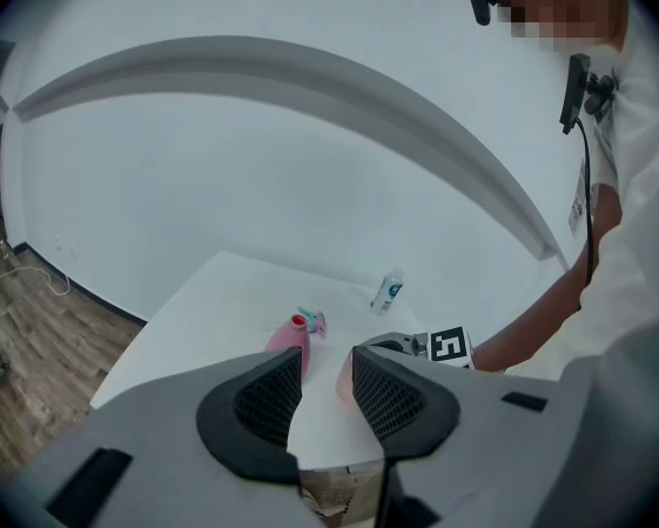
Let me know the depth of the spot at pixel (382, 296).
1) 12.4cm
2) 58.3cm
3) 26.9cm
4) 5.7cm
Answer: 2
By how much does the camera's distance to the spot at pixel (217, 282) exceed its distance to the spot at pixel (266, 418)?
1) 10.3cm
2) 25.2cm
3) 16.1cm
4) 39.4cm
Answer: 4
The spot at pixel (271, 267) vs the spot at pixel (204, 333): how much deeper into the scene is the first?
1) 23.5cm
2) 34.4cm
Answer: 2
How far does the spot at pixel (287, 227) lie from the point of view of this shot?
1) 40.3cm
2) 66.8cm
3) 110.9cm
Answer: 2
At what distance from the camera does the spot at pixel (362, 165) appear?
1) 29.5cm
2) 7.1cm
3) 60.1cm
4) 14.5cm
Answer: 3
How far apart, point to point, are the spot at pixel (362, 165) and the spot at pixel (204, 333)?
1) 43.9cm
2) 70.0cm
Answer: 2
